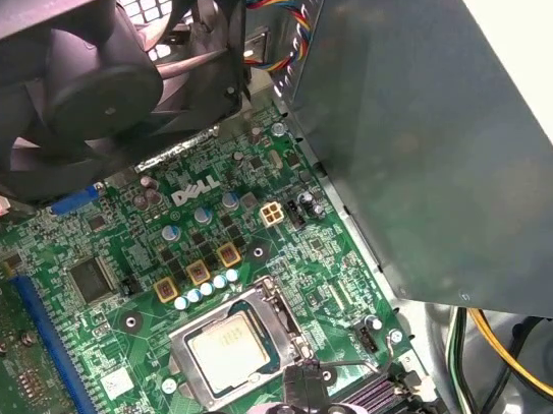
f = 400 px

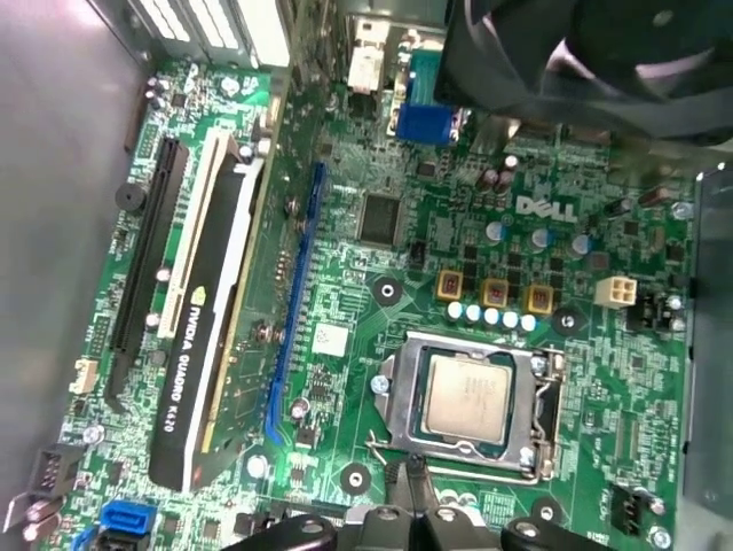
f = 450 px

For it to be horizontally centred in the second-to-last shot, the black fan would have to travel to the right.
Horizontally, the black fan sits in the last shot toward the right.
